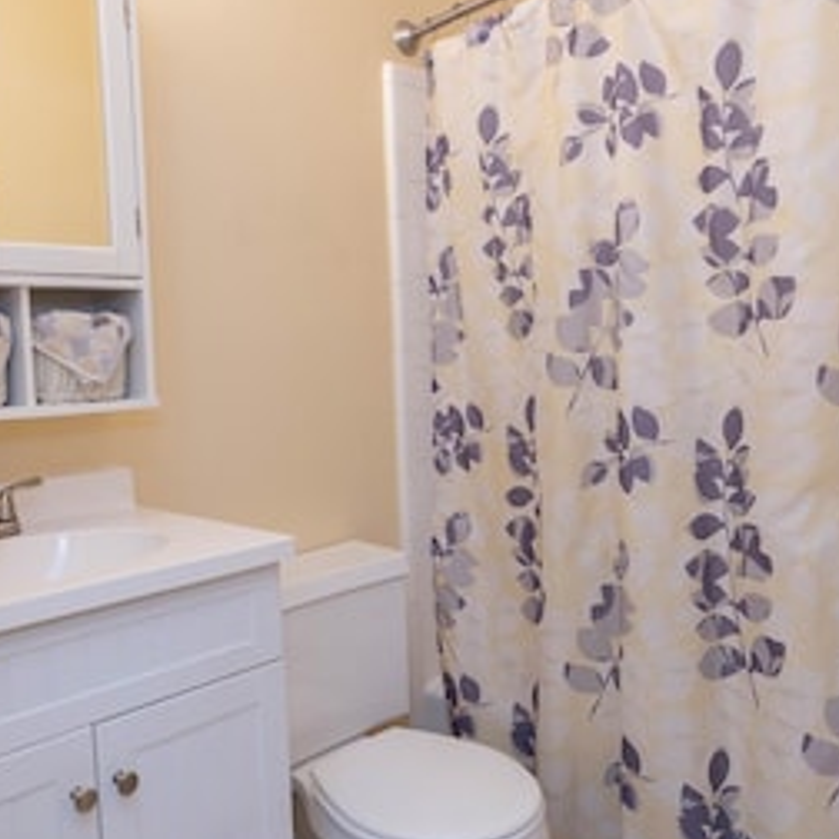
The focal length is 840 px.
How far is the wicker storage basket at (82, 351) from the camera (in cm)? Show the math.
Edges: (31, 342), (132, 342)
Actual size ~ 17.1 cm
Size in the image = 132 - 31 = 101 px
Distance from the camera = focal length * actual size / size in the image = 840 * 17.1 / 101 = 142.2 cm
